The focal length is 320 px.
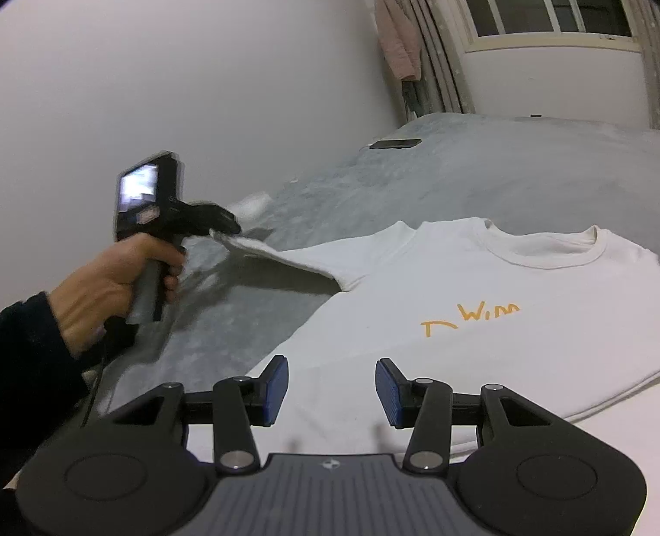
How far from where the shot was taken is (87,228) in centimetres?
94.1

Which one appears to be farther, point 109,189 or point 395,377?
point 109,189

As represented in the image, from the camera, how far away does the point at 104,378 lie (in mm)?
311

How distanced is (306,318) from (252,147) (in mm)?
1326

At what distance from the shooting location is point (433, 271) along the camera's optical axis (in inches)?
12.20

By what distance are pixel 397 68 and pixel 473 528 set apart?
227.8cm

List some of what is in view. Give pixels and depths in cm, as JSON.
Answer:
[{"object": "shirt", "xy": [479, 301], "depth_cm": 25.6}]

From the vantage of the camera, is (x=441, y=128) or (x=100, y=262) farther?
(x=441, y=128)

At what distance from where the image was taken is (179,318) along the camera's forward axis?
1.292 feet

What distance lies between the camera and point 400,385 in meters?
0.101

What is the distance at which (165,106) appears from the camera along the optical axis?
1.098 meters

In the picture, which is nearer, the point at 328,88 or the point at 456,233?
the point at 456,233

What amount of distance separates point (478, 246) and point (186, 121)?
1.299 metres

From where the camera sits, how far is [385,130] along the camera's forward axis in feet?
7.200

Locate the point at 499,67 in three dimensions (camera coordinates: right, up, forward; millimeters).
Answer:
(1180, 1436, 1725)

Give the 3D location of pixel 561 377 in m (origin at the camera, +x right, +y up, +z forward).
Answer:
(0.148, -0.067, 0.159)

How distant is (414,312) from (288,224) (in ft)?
1.179

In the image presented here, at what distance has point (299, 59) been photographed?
1552 millimetres
